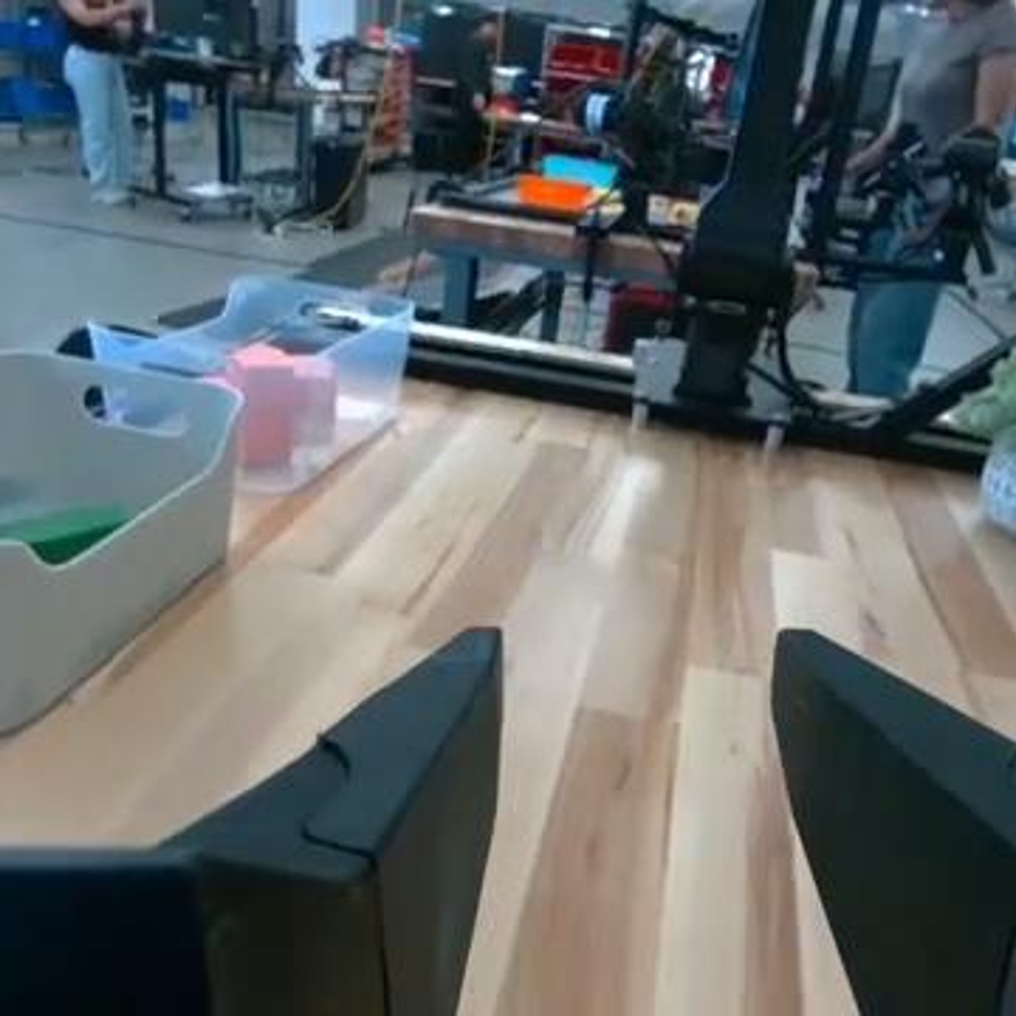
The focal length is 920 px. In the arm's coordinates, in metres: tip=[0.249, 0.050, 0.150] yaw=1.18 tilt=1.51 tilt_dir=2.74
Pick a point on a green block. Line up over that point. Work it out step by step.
Green block: at (60, 534)
Spot straight below the gripper: below the picture
Error right in the picture ≈ -0.219 m
Error up in the picture ≈ 0.268 m
Picture right, in the arm's axes = (cos(yaw), sin(yaw)) = (cos(1.18), sin(1.18)) = (0.381, 0.925)
Picture up, in the arm's axes = (-sin(yaw), cos(yaw)) = (-0.925, 0.381)
Move = error right × picture right + error up × picture up = -0.219 × (0.381, 0.925) + 0.268 × (-0.925, 0.381) = (-0.331, -0.100) m
New position = tip + move = (0.249, 0.050) + (-0.331, -0.100) = (-0.082, -0.050) m
Length of the move = √((-0.331)² + (-0.100)²) = 0.346 m
Lined up to begin with (within 0.02 m)? 0.346 ≥ 0.02, so no
